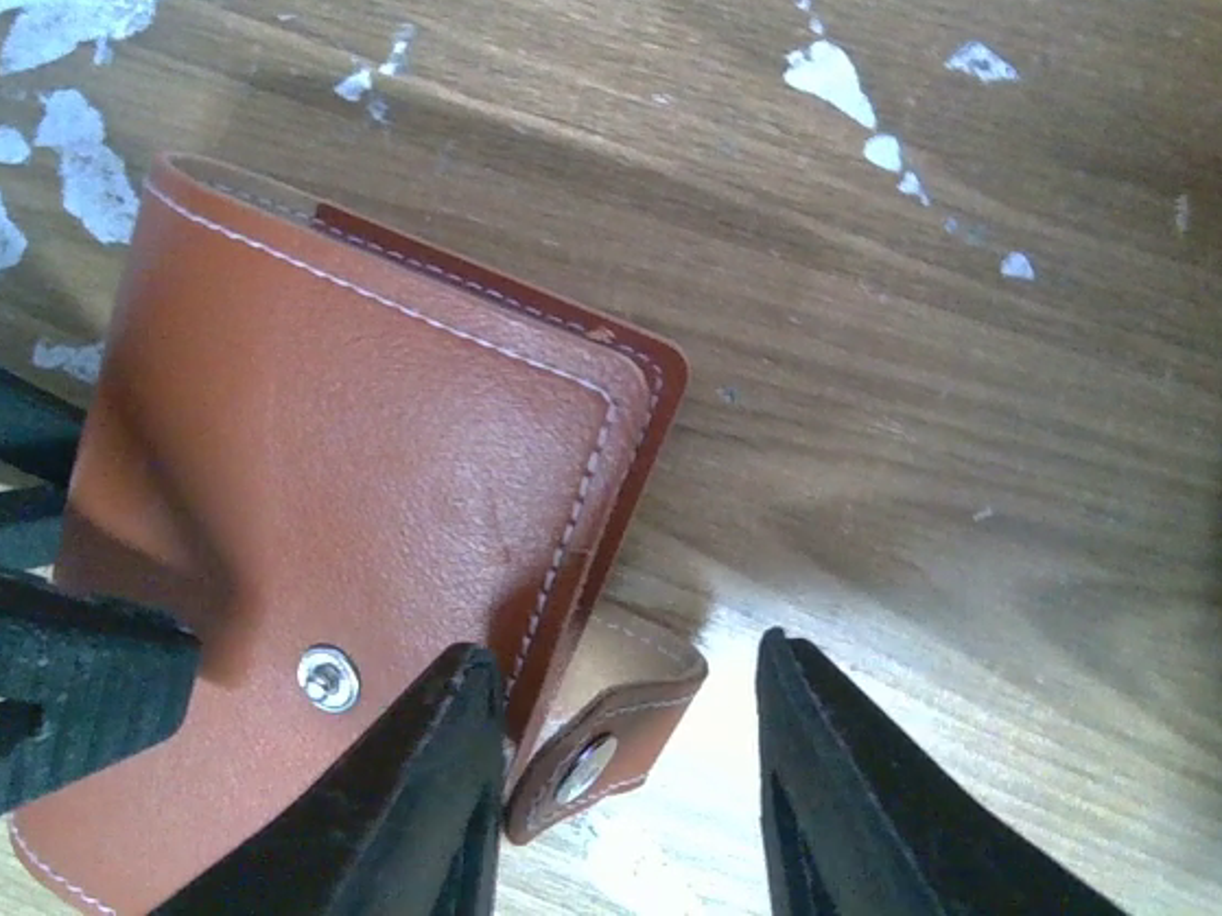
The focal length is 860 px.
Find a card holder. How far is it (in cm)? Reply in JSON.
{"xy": [363, 447], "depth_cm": 9.8}
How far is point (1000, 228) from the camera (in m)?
0.113
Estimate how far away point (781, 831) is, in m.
0.088
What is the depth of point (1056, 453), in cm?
11.7
